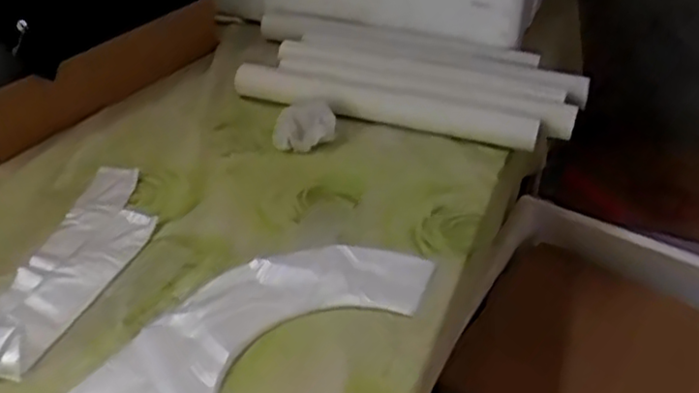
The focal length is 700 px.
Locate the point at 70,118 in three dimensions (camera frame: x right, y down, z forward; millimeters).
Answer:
(-299, -83, 746)

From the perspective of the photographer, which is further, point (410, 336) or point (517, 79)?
point (517, 79)

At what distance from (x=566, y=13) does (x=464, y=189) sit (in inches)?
19.79

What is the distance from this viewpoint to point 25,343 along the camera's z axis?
0.507 metres

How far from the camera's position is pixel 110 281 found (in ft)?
1.910

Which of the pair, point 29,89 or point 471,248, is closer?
point 471,248

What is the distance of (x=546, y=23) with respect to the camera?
1108mm

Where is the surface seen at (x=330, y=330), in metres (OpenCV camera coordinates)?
(-0.015, 0.104, 0.543)

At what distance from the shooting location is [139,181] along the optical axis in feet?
2.289

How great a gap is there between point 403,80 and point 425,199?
17.5 centimetres

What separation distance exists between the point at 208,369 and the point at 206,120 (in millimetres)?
358

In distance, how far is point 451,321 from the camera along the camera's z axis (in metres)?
0.577

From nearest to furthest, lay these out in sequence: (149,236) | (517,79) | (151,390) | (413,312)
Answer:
(151,390)
(413,312)
(149,236)
(517,79)

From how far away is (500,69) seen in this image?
2.568ft

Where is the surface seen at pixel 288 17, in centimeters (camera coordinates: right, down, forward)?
(-8.2, -23.7, 92.7)

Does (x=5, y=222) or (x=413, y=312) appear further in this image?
(x=5, y=222)

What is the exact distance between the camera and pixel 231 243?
622 mm

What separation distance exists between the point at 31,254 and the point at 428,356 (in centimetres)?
35.1

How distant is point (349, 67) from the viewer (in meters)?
0.812

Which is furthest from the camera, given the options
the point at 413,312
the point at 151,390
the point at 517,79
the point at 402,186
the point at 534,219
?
the point at 534,219

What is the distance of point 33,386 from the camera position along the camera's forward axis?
491 millimetres

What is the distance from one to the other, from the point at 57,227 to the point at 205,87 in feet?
0.910

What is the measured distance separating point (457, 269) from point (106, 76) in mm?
445
